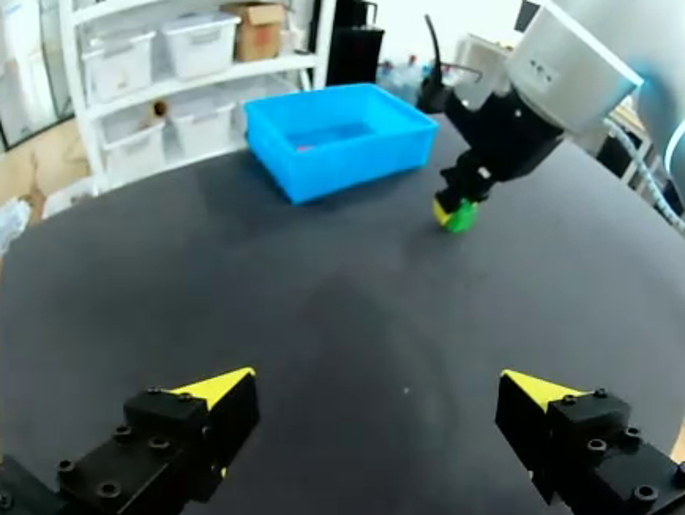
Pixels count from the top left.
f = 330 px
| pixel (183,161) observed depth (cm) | 141.1 |
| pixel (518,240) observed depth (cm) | 39.2 |
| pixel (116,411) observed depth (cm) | 20.2 |
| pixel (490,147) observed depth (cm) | 26.7 |
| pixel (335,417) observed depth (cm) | 23.4 |
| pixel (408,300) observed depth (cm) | 31.3 |
